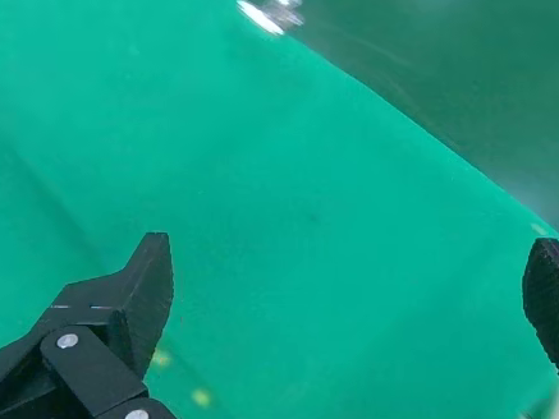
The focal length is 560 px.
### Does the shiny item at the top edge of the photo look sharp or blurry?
Blurry

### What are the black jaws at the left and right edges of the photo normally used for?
Gripping objects

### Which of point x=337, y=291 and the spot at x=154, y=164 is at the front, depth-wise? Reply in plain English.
Out of point x=337, y=291 and the spot at x=154, y=164, closest to the camera is point x=337, y=291.

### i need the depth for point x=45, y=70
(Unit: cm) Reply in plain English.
The estimated depth of point x=45, y=70 from the camera is 72.1 cm.

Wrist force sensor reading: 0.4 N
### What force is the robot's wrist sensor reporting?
The wrist sensor is reporting a force of 0.4 N.

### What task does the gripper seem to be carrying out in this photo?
Unclear; it's holding nothing visible

